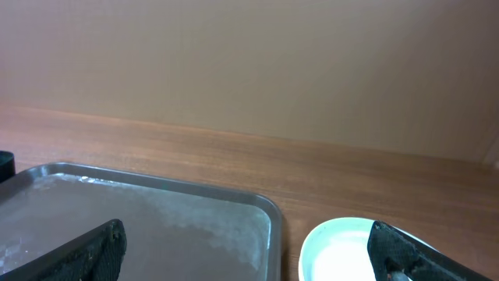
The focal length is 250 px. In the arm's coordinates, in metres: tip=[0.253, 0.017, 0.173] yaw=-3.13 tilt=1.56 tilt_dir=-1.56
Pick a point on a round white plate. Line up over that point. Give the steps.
Round white plate: at (335, 254)
Where the gripper would land: below the picture
Offset right in the picture ≈ 0.126 m
Offset up in the picture ≈ 0.152 m
Picture right, in the arm's axes = (cos(yaw), sin(yaw)) = (cos(-3.13), sin(-3.13)) = (-1.000, -0.012)
Picture up, in the arm's axes = (-sin(yaw), cos(yaw)) = (0.012, -1.000)
Move = offset right × picture right + offset up × picture up = 0.126 × (-1.000, -0.012) + 0.152 × (0.012, -1.000) = (-0.124, -0.154) m
New position = tip + move = (0.253, 0.017) + (-0.124, -0.154) = (0.129, -0.137) m
Distance to move = √((-0.124)² + (-0.154)²) = 0.198 m
Lined up to begin with (within 0.02 m)? 0.198 ≥ 0.02, so no
